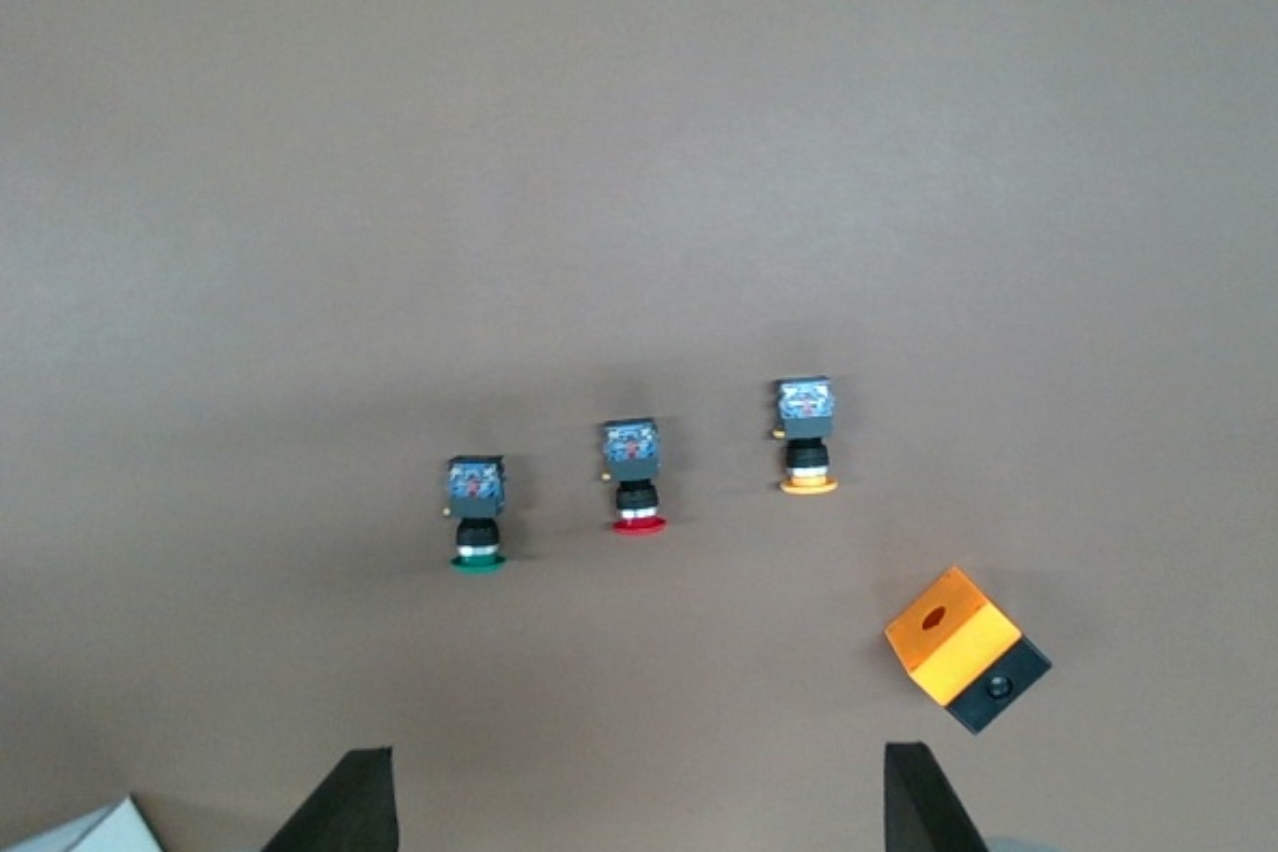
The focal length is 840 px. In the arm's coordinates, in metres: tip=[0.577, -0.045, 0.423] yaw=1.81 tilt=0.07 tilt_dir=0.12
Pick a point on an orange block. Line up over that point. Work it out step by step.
Orange block: pixel (951, 635)
Where the gripper would land: (678, 427)
Gap right in the image ~ 0.178 m
Gap up in the image ~ -0.128 m
Image right, in the arm's axes = (cos(yaw), sin(yaw)) = (cos(1.81), sin(1.81)) = (-0.237, 0.972)
Image up, in the arm's axes = (-sin(yaw), cos(yaw)) = (-0.972, -0.237)
Move = gap right * image right + gap up * image up = 0.178 * (-0.237, 0.972) + (-0.128) * (-0.972, -0.237) = (0.082, 0.203) m
Goal = tip + move = (0.577, -0.045) + (0.082, 0.203) = (0.659, 0.158) m
Distance to move = sqrt(0.082**2 + 0.203**2) = 0.219 m
Lined up before moving (within 0.02 m)? 0.219 >= 0.02, so no
